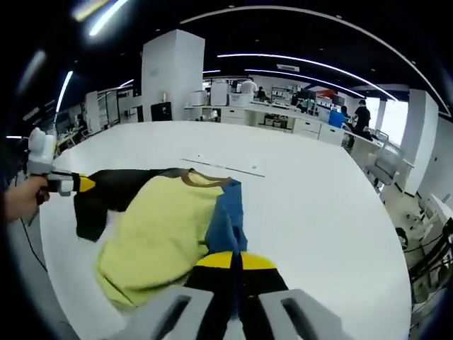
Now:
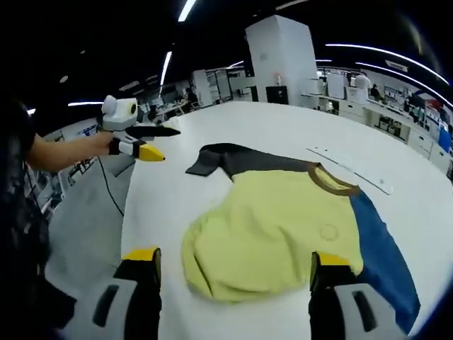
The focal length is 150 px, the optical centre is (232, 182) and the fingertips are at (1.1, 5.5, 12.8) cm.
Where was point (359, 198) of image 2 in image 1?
[229, 185]
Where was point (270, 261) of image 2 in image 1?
[161, 257]
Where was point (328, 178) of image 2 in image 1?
[200, 178]
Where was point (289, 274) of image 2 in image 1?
[180, 261]
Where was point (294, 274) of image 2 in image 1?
[185, 260]
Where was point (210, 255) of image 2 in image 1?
[116, 271]
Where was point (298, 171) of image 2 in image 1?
[171, 177]
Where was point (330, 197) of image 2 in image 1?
[202, 190]
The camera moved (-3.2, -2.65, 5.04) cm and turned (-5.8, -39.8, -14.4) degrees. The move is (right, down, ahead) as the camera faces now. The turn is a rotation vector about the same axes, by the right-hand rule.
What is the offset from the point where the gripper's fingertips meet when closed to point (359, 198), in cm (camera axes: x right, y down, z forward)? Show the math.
Match in image 1: (229, 185)
Lens distortion: too large to triangulate
Depth ≈ 22.2 cm
Right of the camera ≈ 25.6 cm
Down from the camera ≈ 3.4 cm
Offset = (right, down, depth) − fingertips = (25.6, 3.4, 22.2) − (1.1, 5.5, 12.8) = (24.5, -2.1, 9.4) cm
Between the fingers? no
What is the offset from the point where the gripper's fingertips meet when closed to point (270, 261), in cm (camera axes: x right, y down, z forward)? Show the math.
Match in image 1: (161, 257)
Lens distortion: too large to triangulate
Depth ≈ 18.1 cm
Right of the camera ≈ 5.1 cm
Down from the camera ≈ 11.0 cm
Offset = (right, down, depth) − fingertips = (5.1, 11.0, 18.1) − (1.1, 5.5, 12.8) = (4.0, 5.5, 5.3) cm
Between the fingers? no
